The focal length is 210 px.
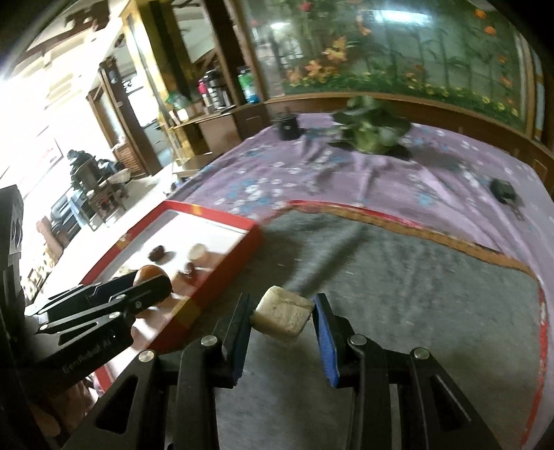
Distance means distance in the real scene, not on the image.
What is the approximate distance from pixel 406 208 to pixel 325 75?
123.8 centimetres

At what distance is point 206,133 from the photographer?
153.7cm

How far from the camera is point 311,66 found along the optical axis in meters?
0.95

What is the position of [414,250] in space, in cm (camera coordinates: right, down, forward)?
(14.6, 0.5, 19.7)

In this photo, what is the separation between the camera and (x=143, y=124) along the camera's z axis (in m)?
3.07

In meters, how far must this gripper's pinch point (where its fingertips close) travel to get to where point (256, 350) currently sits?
0.07

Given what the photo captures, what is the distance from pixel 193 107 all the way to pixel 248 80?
0.73 m

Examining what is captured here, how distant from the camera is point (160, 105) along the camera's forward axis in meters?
1.57

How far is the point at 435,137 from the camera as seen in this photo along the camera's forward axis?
38.0 cm

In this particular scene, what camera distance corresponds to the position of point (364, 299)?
182 mm

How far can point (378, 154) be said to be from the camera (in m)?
0.34

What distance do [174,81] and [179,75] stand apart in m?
0.09

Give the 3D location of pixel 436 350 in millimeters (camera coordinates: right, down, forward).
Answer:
(133, 89, 129)

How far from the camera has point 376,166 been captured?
321 mm

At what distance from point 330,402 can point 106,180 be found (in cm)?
332.5

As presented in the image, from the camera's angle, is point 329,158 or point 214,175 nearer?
point 329,158

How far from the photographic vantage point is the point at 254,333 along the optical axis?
0.18 meters

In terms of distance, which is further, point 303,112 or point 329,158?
point 303,112

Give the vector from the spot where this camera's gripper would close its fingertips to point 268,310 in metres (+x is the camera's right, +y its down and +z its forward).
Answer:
(-0.006, -0.004, -0.024)

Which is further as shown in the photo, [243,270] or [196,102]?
[196,102]

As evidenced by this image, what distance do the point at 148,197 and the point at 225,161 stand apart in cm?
266.2

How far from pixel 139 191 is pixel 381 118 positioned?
11.655ft

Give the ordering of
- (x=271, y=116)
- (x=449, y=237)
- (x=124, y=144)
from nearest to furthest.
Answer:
(x=449, y=237) → (x=271, y=116) → (x=124, y=144)

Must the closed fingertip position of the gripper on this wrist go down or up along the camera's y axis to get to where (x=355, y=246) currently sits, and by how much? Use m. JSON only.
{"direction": "up", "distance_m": 0.036}

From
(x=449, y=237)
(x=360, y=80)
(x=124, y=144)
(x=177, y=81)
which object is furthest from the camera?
(x=124, y=144)

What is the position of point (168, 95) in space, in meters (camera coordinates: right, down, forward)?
(-1.042, -1.418, 1.423)

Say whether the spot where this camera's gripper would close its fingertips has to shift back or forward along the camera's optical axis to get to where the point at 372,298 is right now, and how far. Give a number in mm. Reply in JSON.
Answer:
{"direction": "forward", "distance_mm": 52}
